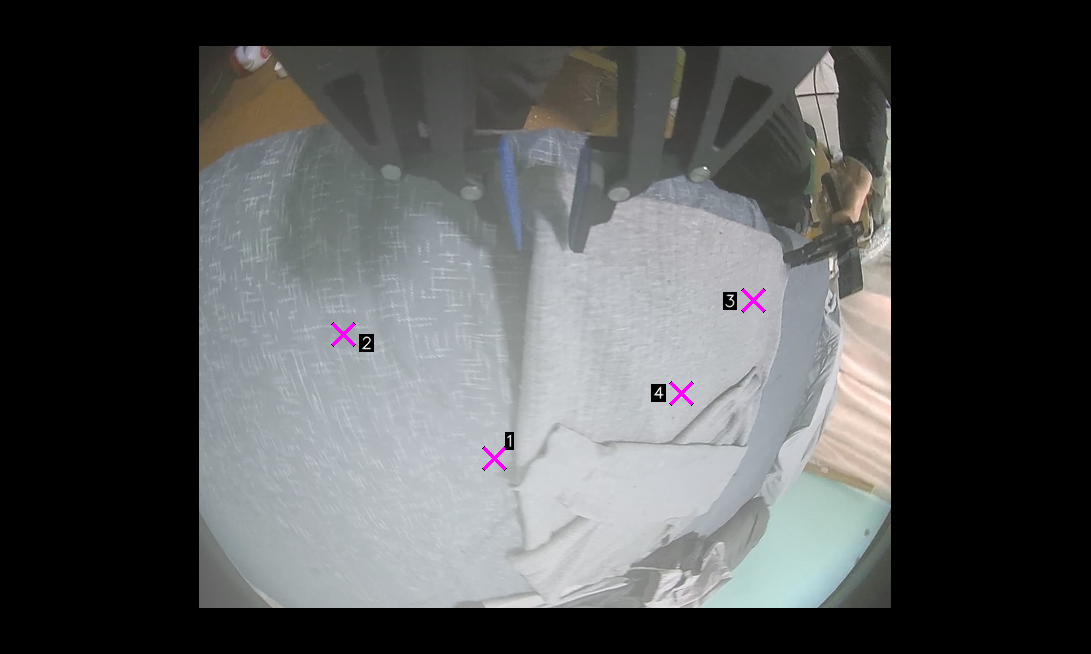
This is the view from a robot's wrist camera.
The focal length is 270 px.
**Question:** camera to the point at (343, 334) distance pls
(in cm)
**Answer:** 11.4 cm

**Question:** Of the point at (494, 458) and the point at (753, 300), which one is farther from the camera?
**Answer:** the point at (753, 300)

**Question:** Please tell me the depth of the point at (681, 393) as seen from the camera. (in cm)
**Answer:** 25.5 cm

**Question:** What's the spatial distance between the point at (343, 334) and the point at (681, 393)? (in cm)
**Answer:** 30.6 cm

